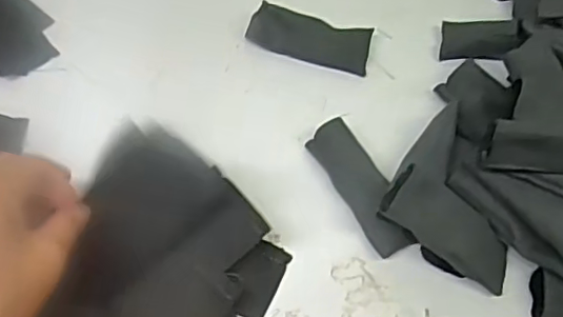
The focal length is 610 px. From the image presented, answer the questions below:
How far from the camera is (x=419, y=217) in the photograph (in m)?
0.394

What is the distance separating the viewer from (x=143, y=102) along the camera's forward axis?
1.558 feet

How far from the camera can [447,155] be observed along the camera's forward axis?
0.438 m

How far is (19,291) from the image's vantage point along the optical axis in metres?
0.282

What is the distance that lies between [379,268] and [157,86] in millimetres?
224

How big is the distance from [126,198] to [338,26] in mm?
256

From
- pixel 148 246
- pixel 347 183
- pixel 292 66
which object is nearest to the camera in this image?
pixel 148 246

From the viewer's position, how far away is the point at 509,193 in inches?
16.53

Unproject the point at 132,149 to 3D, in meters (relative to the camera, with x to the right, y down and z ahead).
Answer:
(-0.089, -0.006, 0.357)

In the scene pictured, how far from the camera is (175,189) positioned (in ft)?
1.187

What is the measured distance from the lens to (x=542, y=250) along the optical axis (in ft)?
1.333

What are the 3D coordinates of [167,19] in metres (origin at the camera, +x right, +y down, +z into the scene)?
(-0.100, -0.122, 0.535)

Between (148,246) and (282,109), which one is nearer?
(148,246)

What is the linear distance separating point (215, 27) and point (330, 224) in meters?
0.210

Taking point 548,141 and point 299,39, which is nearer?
point 548,141

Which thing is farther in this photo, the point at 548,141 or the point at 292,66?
the point at 292,66

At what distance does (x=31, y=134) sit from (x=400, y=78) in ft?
0.979

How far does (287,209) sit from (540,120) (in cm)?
17.4

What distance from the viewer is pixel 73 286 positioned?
35.1 cm

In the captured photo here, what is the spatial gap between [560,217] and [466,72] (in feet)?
0.474

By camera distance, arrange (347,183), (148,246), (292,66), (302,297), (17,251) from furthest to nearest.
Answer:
(292,66), (347,183), (302,297), (148,246), (17,251)

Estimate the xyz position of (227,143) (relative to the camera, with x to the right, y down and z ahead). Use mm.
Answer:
(-41, -11, 457)

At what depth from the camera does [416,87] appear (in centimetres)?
50.7
